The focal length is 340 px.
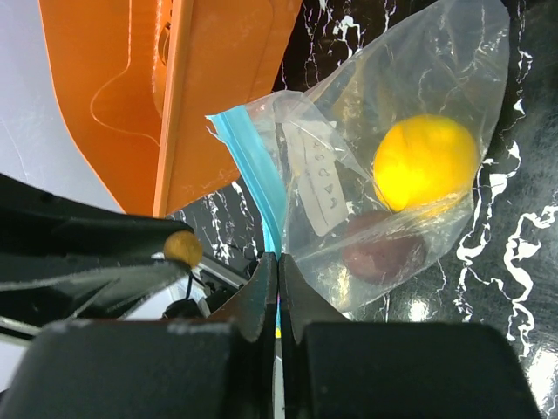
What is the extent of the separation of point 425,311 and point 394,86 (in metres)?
0.253

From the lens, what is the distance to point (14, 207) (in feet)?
0.581

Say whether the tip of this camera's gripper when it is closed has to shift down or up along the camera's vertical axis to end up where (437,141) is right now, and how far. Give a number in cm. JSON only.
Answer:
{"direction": "up", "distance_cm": 6.4}

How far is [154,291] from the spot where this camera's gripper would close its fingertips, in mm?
90

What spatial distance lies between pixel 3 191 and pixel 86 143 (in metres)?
0.367

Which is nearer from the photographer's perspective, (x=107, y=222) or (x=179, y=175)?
(x=107, y=222)

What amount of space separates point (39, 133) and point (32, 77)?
10.1 centimetres

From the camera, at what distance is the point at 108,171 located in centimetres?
49.0

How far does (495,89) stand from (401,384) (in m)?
0.278

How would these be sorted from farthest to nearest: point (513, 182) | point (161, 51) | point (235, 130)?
point (161, 51) > point (513, 182) > point (235, 130)

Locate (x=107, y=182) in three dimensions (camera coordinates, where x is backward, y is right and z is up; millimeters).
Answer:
(-476, -245, 43)

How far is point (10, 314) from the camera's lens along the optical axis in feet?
0.564

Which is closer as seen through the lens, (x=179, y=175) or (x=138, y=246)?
(x=138, y=246)

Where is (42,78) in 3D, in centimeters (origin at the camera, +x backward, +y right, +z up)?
(-62.2, -44.3, 24.9)

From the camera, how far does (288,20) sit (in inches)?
12.80

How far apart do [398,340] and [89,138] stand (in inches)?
22.76

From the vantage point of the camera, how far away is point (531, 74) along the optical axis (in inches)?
9.56

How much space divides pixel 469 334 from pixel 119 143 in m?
0.576

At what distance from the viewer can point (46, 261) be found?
0.169 meters

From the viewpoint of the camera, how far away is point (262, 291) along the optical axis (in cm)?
9.6

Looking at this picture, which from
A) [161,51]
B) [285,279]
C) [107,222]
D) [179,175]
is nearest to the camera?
[285,279]

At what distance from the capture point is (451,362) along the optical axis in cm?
3.1

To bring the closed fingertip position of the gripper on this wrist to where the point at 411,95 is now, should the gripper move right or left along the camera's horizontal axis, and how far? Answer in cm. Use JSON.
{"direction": "right", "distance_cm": 10.1}

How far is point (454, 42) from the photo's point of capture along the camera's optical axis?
242 millimetres

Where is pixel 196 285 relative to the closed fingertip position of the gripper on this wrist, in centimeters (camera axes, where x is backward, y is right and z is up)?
(-64.2, -19.7, -14.9)

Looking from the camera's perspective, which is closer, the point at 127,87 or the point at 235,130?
the point at 235,130

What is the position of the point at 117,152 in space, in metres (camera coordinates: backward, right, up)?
(-0.517, -0.252, 0.093)
